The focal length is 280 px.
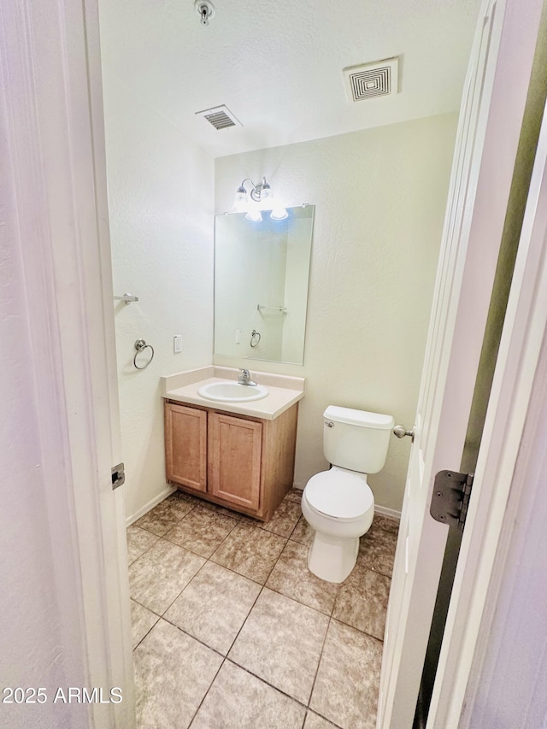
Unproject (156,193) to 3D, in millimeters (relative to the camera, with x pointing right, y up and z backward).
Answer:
(-704, 1031, -1697)

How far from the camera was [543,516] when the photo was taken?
13.6 inches

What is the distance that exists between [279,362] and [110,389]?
5.21 feet

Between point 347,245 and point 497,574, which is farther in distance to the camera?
point 347,245

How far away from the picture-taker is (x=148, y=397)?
5.99 ft

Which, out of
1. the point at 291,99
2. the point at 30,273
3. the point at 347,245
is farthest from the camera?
the point at 347,245

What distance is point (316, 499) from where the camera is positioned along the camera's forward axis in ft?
4.81

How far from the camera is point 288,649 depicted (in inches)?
45.4

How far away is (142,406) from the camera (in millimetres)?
1788

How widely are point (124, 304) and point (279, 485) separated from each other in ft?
5.01

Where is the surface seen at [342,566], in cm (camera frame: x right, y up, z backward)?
(36, -106, -148)

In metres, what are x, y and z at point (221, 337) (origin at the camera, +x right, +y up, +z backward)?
(-0.43, 0.23, -2.33)

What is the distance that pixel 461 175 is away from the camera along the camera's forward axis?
26.9 inches

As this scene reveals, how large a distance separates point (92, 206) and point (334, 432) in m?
1.63

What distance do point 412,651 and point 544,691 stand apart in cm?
35

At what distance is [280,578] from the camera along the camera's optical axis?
1470mm

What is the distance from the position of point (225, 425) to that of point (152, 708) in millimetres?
1146

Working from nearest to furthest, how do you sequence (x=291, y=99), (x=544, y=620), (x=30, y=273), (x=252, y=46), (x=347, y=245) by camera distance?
(x=544, y=620)
(x=30, y=273)
(x=252, y=46)
(x=291, y=99)
(x=347, y=245)

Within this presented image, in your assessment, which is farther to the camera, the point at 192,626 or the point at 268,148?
the point at 268,148

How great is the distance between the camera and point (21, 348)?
52 centimetres

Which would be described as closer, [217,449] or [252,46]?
[252,46]

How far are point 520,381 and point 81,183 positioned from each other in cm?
78

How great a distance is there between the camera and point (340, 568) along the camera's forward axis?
1479mm
